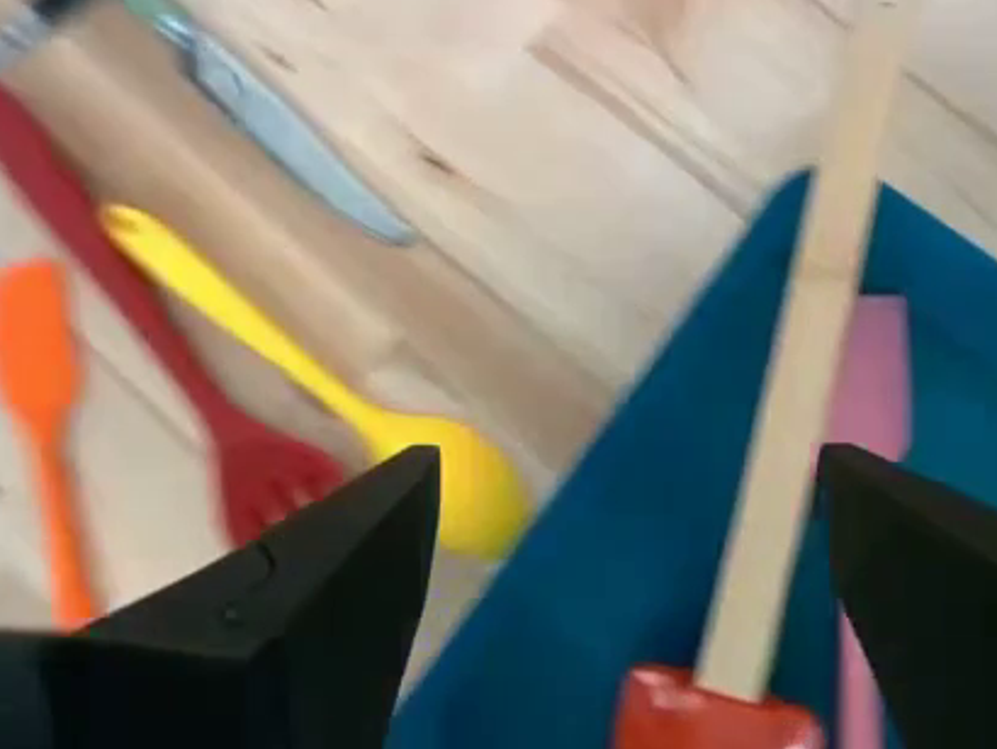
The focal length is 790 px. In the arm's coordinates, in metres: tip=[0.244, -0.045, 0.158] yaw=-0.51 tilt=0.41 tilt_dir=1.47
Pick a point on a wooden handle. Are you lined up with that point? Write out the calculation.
Wooden handle: pixel (813, 314)
Where the gripper would land: (669, 398)
Offset right in the image: about 0.040 m
Offset up in the image: about 0.027 m
Image right, in the arm's axes = (cos(yaw), sin(yaw)) = (cos(-0.51), sin(-0.51)) = (0.873, -0.488)
Image up, in the arm's axes = (-sin(yaw), cos(yaw)) = (0.488, 0.873)
Move = offset right * image right + offset up * image up = 0.040 * (0.873, -0.488) + 0.027 * (0.488, 0.873) = (0.048, 0.004) m
New position = tip + move = (0.244, -0.045) + (0.048, 0.004) = (0.292, -0.041) m
Length of the move = sqrt(0.048^2 + 0.004^2) = 0.048 m
Lined up (within 0.02 m)? 0.048 >= 0.02, so no
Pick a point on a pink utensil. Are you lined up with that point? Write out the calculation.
Pink utensil: pixel (879, 395)
Where the gripper would land: (669, 398)
Offset right in the image: about 0.070 m
Offset up in the image: about 0.002 m
Image right, in the arm's axes = (cos(yaw), sin(yaw)) = (cos(-0.51), sin(-0.51)) = (0.873, -0.488)
Image up, in the arm's axes = (-sin(yaw), cos(yaw)) = (0.488, 0.873)
Move = offset right * image right + offset up * image up = 0.070 * (0.873, -0.488) + 0.002 * (0.488, 0.873) = (0.062, -0.032) m
New position = tip + move = (0.244, -0.045) + (0.062, -0.032) = (0.306, -0.077) m
Length of the move = sqrt(0.062^2 + (-0.032)^2) = 0.070 m
Lined up (within 0.02 m)? 0.070 >= 0.02, so no
